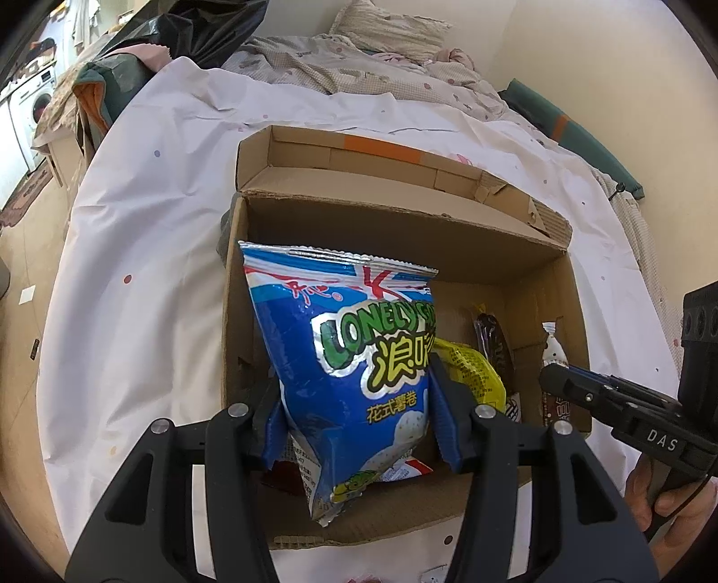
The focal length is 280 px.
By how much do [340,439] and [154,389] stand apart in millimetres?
204

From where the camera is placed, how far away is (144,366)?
18.1 cm

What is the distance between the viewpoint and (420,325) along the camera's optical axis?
0.10 m

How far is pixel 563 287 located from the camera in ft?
0.70

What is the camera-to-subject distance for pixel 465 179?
0.34m

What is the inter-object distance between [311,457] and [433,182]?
13.36 inches

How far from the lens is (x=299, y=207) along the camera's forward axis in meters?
0.15

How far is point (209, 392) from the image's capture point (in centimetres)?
19.2

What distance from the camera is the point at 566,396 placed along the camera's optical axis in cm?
12.3

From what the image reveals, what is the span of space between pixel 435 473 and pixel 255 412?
166mm

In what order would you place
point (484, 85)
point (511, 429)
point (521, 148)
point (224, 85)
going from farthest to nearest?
point (484, 85), point (521, 148), point (224, 85), point (511, 429)

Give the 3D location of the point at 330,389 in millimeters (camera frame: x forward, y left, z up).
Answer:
(74, 8, -29)

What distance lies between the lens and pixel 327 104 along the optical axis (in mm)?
556

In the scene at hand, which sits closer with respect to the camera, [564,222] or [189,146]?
[564,222]

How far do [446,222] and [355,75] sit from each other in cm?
70.7

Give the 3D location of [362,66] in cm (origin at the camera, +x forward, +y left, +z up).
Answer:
(66.2, -0.8, 69.5)

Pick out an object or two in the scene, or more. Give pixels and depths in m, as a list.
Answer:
- open cardboard box (404, 224): 0.170 m
- white bedsheet (148, 250): 0.228 m
- yellow packet (471, 372): 0.179 m

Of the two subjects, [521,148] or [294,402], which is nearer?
[294,402]
